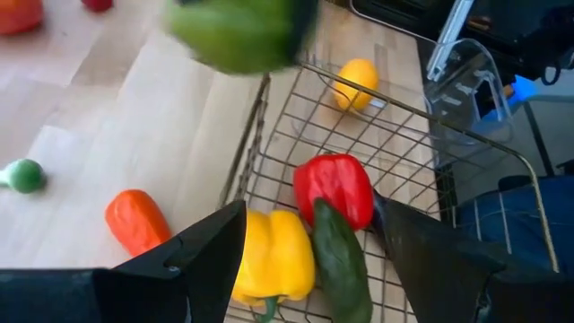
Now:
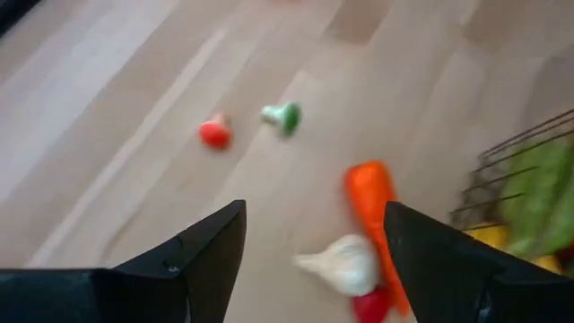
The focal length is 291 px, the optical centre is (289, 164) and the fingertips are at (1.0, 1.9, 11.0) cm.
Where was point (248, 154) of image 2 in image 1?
out of view
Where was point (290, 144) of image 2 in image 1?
[42, 202]
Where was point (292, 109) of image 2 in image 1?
[26, 165]
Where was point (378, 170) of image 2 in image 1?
[135, 197]
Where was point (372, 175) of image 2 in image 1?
[130, 202]
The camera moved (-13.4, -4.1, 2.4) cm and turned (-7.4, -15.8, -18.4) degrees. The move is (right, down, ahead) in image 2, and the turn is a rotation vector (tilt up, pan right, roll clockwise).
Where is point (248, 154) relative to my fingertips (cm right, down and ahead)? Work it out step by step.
Match in image 1: out of view, so can't triangulate
Estimated depth ≈ 26.5 cm
Right of the camera = (x − centre x) × depth ÷ focal length = (248 − 289) × 26.5 ÷ 291 = -3.7 cm
Down from the camera = (y − centre y) × depth ÷ focal length = (154 − 164) × 26.5 ÷ 291 = -0.9 cm
Offset = (right, down, depth) − fingertips = (-3.7, -0.9, 26.5) − (1.0, 1.9, 11.0) = (-4.7, -2.8, 15.5) cm
Between the fingers? no
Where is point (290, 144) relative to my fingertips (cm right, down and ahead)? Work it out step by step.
Match in image 1: (42, 202)
Lens distortion: small
With the camera's turn undone = (42, 202) rotated by (7.4, 15.8, 18.4) degrees = (160, 106)
Disparity in x = 160 − 290 = -130 px
Pixels from centre = 160 − 289 = -129 px
Depth = (focal length × move right − pixels from centre × move ahead) ÷ disparity = (291 × (-13.4) − (-129) × 2.4) ÷ (-130) = (-3899.4 − (-309.6)) ÷ (-130) = -3589.8 ÷ (-130) = 27.6 cm
Right of the camera = (x − centre x) × depth ÷ focal length = (290 − 289) × 27.6 ÷ 291 = 0.1 cm
Down from the camera = (y − centre y) × depth ÷ focal length = (144 − 164) × 27.6 ÷ 291 = -1.9 cm
Offset = (right, down, depth) − fingertips = (0.1, -1.9, 27.6) − (1.0, 1.9, 11.0) = (-0.9, -3.8, 16.6) cm
Between the fingers? no
